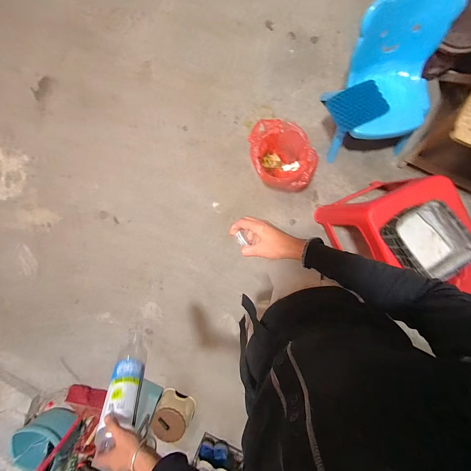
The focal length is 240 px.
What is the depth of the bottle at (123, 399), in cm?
62.7
